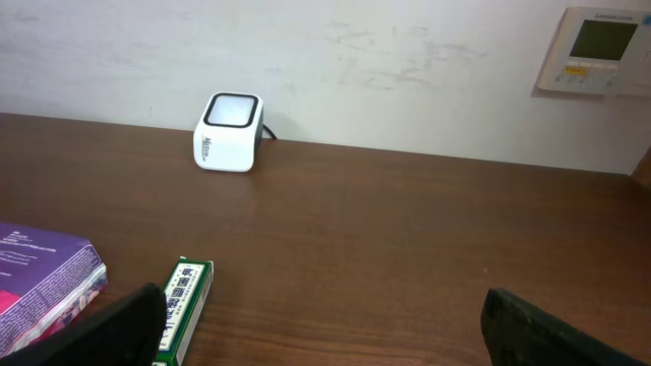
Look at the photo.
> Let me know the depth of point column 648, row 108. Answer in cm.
approximately 56.7 cm
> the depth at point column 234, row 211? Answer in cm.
approximately 41.8 cm
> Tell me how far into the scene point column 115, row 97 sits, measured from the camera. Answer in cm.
approximately 61.8 cm
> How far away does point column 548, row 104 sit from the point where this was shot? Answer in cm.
approximately 57.4 cm
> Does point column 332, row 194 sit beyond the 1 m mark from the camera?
no
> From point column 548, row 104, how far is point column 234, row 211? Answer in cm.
approximately 55.9 cm
